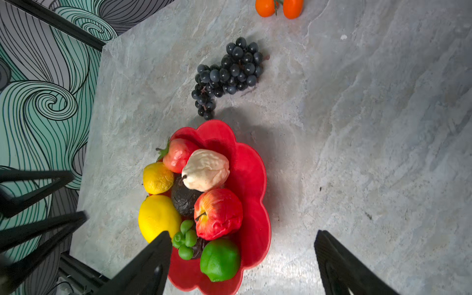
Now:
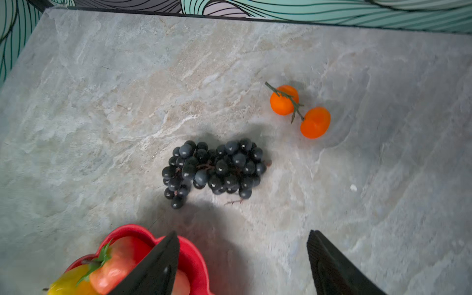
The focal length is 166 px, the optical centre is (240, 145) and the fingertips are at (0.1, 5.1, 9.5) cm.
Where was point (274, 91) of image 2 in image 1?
out of view
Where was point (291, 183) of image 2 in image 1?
[289, 62]
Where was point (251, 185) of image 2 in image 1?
[253, 69]
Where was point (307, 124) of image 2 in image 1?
[287, 5]
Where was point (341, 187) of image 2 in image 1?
[332, 42]
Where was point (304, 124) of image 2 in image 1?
[285, 7]
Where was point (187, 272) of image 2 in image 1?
[225, 154]
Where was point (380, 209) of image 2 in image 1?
[373, 41]
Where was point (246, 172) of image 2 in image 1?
[247, 61]
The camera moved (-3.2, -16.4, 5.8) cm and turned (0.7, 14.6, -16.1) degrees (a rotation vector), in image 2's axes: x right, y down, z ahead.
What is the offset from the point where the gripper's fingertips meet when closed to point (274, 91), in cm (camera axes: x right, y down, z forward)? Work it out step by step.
Same point in image 1: out of view, so can't triangulate
Depth ≈ 24.2 cm
Right of the camera ≈ 4.9 cm
Down from the camera ≈ -7.4 cm
From the fingertips = (right, down, depth) - fingertips = (4.9, -7.4, 24.2) - (0.1, 5.1, 9.5) = (4.8, -12.5, 14.7) cm
Between the fingers? no
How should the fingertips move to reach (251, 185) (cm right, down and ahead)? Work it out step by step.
Same point in image 1: (253, 69)
Lens distortion: small, but non-square pixels can throw off triangulation
Depth ≈ 21.5 cm
Right of the camera ≈ 1.5 cm
Down from the camera ≈ 4.7 cm
From the fingertips = (right, down, depth) - fingertips = (1.5, 4.7, 21.5) - (0.1, 5.1, 9.5) = (1.4, -0.4, 12.0) cm
Between the fingers? no
